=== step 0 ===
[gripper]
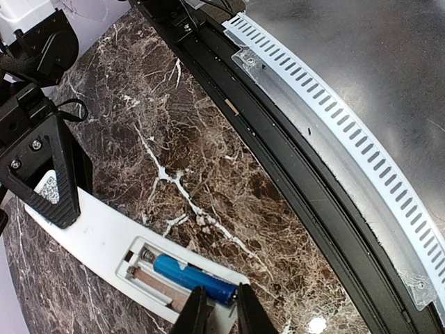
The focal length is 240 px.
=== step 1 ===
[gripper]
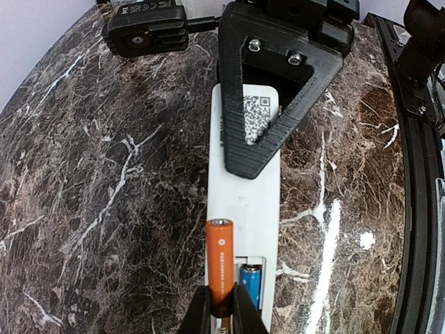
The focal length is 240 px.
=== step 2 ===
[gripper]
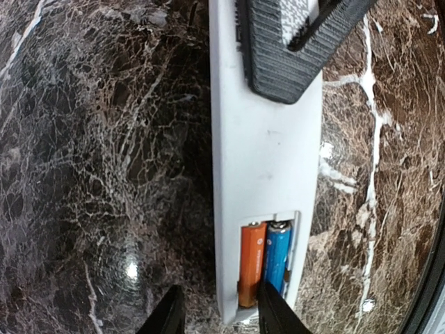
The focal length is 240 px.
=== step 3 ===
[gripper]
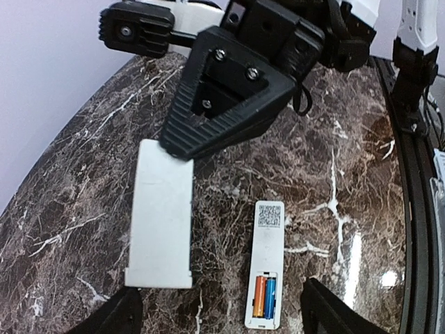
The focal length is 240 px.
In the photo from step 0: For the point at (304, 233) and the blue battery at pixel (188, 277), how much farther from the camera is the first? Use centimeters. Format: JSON {"estimate_cm": 14.2}
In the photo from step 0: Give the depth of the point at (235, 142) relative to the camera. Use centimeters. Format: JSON {"estimate_cm": 28.8}
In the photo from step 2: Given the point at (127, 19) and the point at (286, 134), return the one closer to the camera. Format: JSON {"estimate": "point at (286, 134)"}
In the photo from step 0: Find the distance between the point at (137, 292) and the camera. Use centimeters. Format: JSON {"estimate_cm": 9.7}
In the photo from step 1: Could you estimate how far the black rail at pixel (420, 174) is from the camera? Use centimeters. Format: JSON {"estimate_cm": 22.9}
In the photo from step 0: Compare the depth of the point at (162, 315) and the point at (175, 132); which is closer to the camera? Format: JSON {"estimate": "point at (162, 315)"}
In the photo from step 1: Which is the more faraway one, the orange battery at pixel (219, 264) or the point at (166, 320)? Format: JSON {"estimate": "point at (166, 320)"}
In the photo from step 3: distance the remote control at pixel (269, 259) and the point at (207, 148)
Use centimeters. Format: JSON {"estimate_cm": 18.3}
